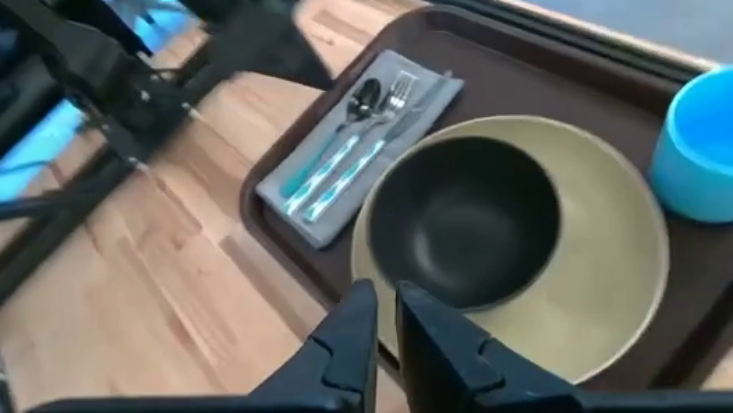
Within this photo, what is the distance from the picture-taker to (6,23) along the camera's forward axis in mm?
483

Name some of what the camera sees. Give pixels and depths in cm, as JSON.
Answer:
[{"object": "bowl", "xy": [467, 233], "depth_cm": 40.5}, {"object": "tray", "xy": [452, 38], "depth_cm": 55.1}]

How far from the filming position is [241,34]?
0.266 metres

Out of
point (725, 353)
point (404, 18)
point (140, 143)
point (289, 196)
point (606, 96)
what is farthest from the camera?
point (140, 143)

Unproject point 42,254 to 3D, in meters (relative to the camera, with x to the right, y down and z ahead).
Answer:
(-0.473, 0.070, 0.637)

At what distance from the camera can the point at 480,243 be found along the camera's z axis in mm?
399

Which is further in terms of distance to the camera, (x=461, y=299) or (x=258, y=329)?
(x=258, y=329)

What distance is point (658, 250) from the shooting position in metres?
0.344

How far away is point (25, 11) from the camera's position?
48.0 centimetres

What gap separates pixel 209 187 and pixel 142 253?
121 millimetres

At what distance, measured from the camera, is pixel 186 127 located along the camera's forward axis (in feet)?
2.159

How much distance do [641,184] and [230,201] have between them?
0.434 meters

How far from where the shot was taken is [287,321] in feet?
1.506

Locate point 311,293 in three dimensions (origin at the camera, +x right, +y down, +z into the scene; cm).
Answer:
(-5.4, 8.6, 44.3)

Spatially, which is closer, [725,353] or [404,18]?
[725,353]

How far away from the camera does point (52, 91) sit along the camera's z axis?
2.501 feet

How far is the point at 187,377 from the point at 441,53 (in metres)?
0.465

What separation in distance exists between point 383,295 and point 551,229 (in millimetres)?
152
